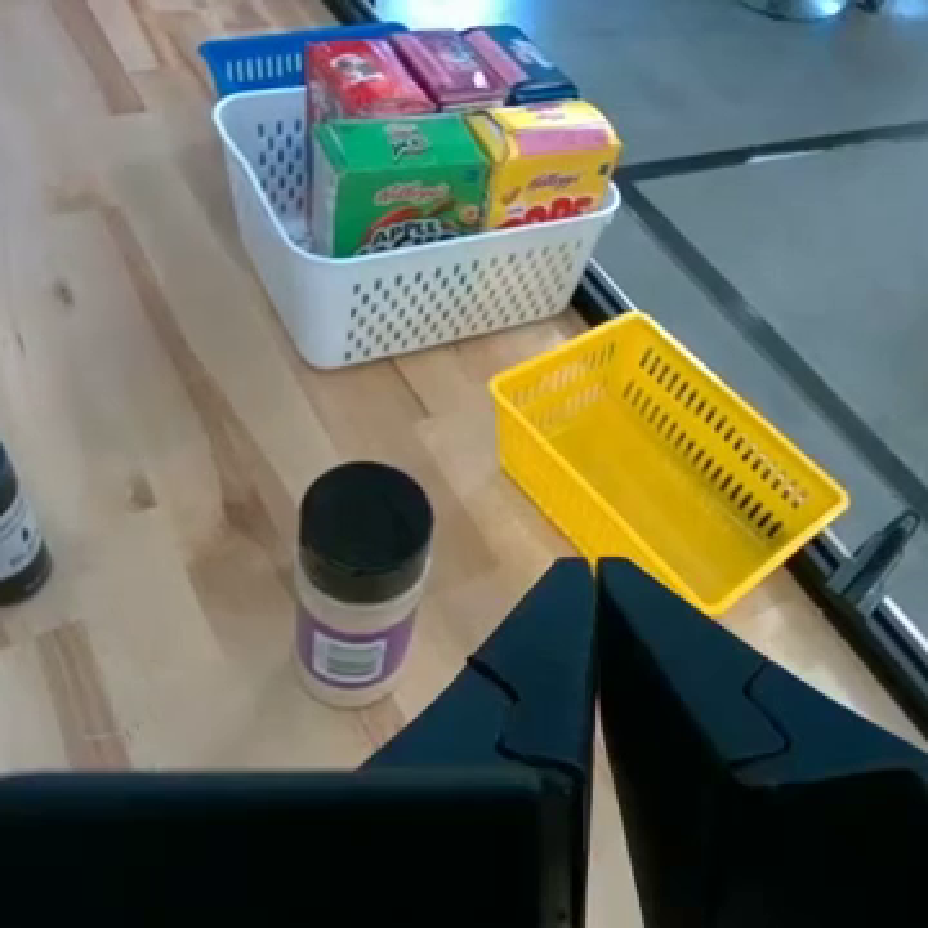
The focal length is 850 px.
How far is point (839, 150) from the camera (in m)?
2.55
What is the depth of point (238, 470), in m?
0.41
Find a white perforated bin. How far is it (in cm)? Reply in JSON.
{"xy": [385, 305], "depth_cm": 42.5}
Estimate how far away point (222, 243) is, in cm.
50.4
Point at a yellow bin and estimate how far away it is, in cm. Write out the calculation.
Location: (676, 488)
Edge pixels: (532, 359), (769, 570)
Size in pixels = √((769 − 532)² + (570 − 359)²) = 317 px
True size ≈ 16.1 cm
Distance from the camera = focal length × true size / size in pixels = 850 × 16.1 / 317 = 43.2 cm
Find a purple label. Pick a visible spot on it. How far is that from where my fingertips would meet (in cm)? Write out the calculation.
Where the fingertips would meet: at (611, 606), depth ≈ 10.9 cm
Purple label: at (349, 658), depth ≈ 31.8 cm
Forward = object depth − fingertip depth = 31.8 − 10.9 = 20.9 cm
Right of the fingertips ≈ -7.8 cm
Down from the fingertips ≈ 5.5 cm
Distance = √(forward² + right² + down²) = √(20.9² + (-7.8)² + 5.5²) = 23.0 cm
